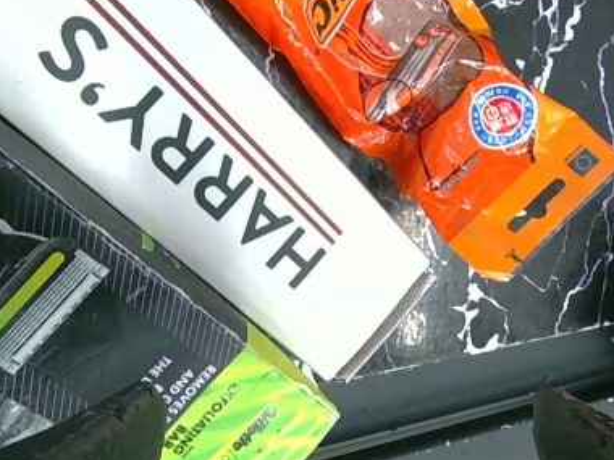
Question: Please find the distance between the orange BIC pack at (367, 10) and the gripper's fingertips. In inches, please. Return JSON.
Answer: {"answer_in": 5.3}

